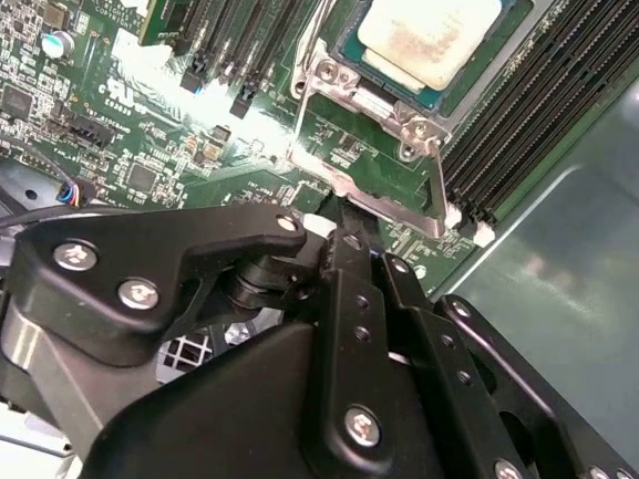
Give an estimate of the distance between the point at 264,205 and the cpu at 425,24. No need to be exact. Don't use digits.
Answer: Ten centimetres.
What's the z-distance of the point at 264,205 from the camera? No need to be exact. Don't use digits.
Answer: Twelve centimetres.
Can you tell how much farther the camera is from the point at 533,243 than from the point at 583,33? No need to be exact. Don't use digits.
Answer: Three centimetres.
